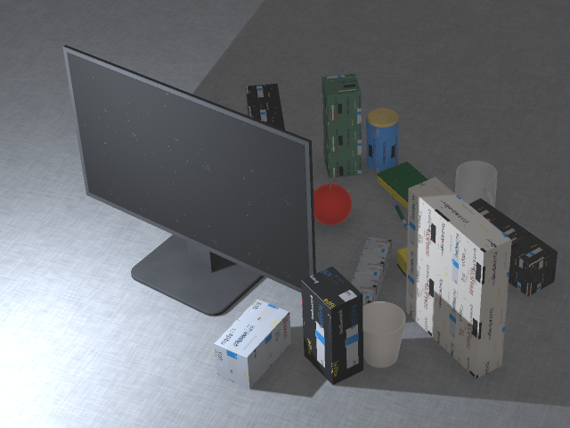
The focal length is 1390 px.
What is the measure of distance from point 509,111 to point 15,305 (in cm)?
114.9

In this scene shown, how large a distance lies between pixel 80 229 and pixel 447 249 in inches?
31.83

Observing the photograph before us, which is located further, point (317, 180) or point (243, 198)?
point (317, 180)

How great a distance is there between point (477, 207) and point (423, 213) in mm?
331

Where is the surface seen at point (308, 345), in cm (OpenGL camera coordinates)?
(4.1, -22.8, -241.7)

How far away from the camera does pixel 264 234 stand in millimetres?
2445

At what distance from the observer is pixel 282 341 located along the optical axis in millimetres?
2445

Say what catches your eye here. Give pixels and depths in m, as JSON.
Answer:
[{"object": "box", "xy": [457, 275], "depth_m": 2.316}, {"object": "mug", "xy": [476, 182], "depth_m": 2.774}]

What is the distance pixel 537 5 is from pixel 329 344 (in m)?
1.371

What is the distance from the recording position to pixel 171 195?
8.371ft

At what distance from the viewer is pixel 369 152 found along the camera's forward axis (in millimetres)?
2846

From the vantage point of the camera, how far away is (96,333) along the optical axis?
2518 millimetres

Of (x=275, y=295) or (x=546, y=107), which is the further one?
(x=546, y=107)

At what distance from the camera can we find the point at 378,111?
9.263ft

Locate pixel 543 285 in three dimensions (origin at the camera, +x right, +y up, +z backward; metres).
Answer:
(0.476, -0.132, -2.562)

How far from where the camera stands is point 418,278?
244.1 cm

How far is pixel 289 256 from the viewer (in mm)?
2434

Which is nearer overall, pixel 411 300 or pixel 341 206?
pixel 411 300
